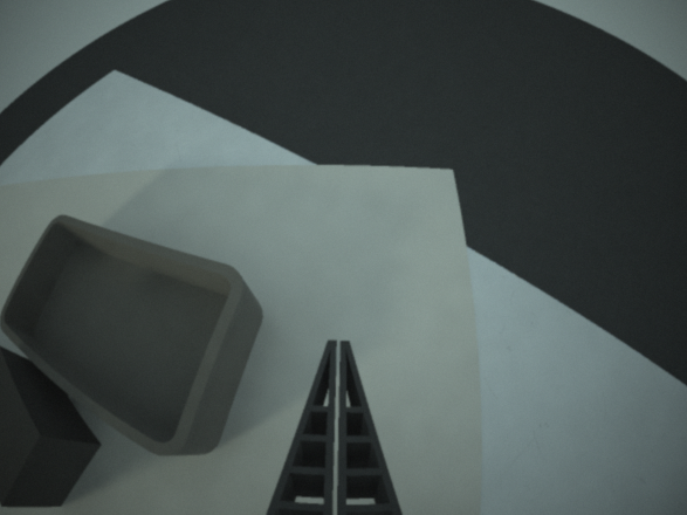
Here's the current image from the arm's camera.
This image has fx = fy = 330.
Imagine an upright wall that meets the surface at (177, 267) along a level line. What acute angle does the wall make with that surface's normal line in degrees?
90 degrees

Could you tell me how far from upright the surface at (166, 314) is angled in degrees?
90 degrees

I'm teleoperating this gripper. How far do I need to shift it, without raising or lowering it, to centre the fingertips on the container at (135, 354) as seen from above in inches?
5 inches

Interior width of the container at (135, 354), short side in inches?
3 inches

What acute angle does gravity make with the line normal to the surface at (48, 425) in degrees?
90 degrees

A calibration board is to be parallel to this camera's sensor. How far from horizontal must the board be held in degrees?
30 degrees

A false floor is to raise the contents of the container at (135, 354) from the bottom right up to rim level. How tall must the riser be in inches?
1 inch

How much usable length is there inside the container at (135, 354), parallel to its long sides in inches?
6 inches

